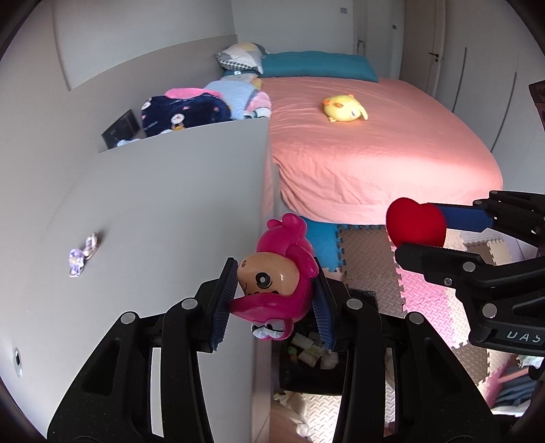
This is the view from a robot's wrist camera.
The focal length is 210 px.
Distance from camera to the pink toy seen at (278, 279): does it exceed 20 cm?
Nope.

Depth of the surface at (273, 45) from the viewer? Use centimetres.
Depth: 205.8 cm.

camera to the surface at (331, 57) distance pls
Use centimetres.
Estimated at 147.5 cm.

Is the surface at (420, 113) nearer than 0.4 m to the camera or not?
Nope.

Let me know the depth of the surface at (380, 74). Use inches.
I'd estimate 117.9 in.

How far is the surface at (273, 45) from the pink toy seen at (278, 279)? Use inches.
About 118.1 in, straight-line.

